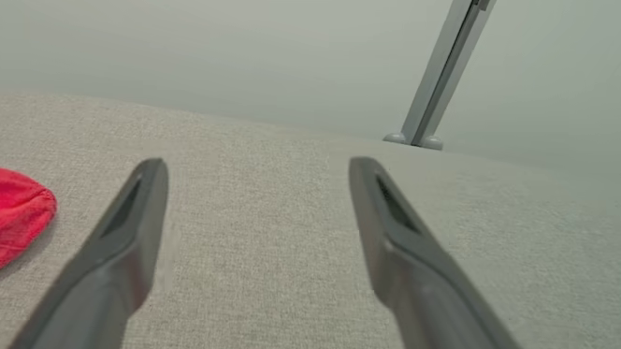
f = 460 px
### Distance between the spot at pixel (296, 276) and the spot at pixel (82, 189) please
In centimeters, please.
Around 16.1 centimeters, point to point.

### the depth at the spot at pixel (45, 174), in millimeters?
Around 319 millimeters.

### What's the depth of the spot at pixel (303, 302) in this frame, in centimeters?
About 27.8 centimeters.

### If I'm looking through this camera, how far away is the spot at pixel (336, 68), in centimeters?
That's 72.8 centimeters.

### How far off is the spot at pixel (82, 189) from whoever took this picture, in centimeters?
Approximately 31.3 centimeters.

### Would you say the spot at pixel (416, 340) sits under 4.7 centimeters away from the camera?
Nope

